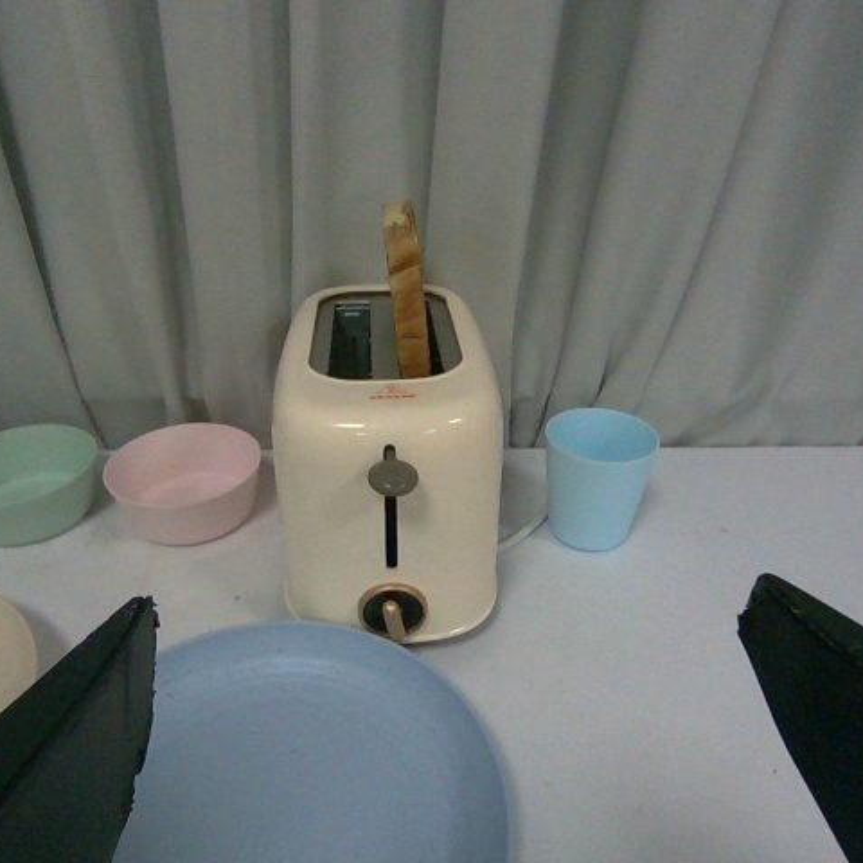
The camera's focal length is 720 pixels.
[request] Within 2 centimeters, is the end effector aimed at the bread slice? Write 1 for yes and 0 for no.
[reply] 0
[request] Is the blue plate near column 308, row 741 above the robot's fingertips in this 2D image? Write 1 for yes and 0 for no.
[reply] 0.
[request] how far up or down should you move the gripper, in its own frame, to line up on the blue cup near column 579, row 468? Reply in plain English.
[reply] The gripper's vertical error to the blue cup near column 579, row 468, expressed in its own frame, is 18.4 centimeters down.
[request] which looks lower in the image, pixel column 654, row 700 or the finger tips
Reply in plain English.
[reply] In the image, pixel column 654, row 700 appears lower than the finger tips.
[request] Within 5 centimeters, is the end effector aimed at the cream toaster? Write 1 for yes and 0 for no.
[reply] 0
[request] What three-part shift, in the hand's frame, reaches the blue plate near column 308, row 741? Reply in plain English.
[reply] Move 3.7 centimeters left, 25.4 centimeters down and 16.9 centimeters forward.
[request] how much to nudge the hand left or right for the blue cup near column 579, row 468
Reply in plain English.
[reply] About 13.5 centimeters right.
